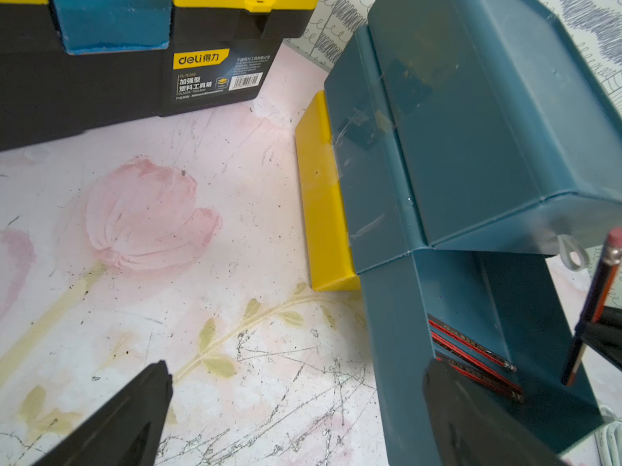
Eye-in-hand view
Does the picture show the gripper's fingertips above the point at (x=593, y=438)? Yes.
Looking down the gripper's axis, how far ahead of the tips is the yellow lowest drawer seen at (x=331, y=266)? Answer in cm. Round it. Estimated 15 cm.
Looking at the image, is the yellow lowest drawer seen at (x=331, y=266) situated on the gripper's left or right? The answer is right.
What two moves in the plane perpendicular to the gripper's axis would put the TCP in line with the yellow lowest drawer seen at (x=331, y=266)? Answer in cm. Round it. Move the gripper 3 cm to the right and 6 cm down.
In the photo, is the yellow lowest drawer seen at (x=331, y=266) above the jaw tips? Yes.
